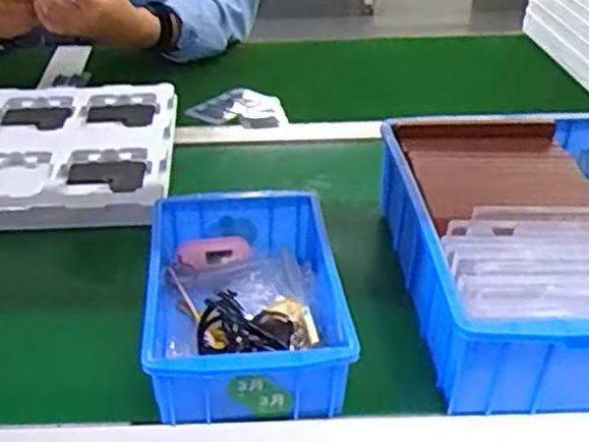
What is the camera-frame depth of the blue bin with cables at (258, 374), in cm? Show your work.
Opposite edges: (248, 192), (248, 420)
Real size across the view ≈ 16.6 cm
Apparent size = 420 - 192 = 228 px
Focal length ≈ 710 px
Depth = focal length * real size / apparent size = 710 * 16.6 / 228 = 51.7 cm
